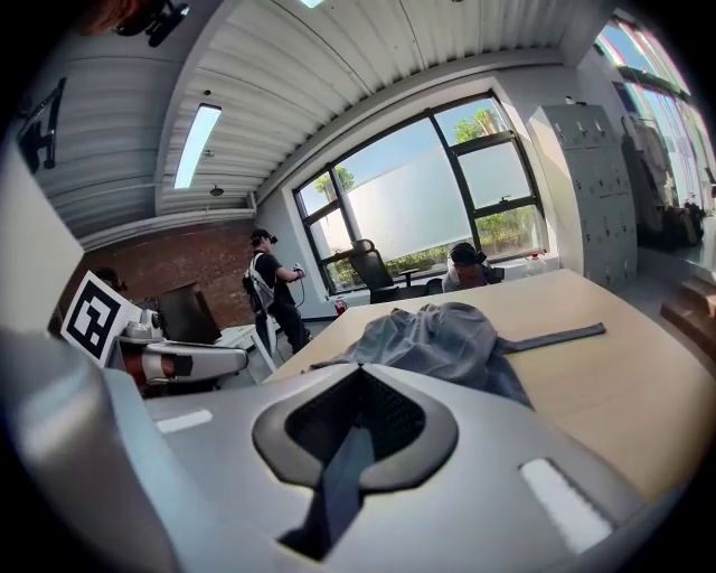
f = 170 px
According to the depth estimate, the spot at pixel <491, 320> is 1.2 feet from the camera.
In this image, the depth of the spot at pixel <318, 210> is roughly 8.8 feet.
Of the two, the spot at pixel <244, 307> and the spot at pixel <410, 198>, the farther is the spot at pixel <244, 307>.
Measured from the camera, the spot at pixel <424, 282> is 7.0 feet away.
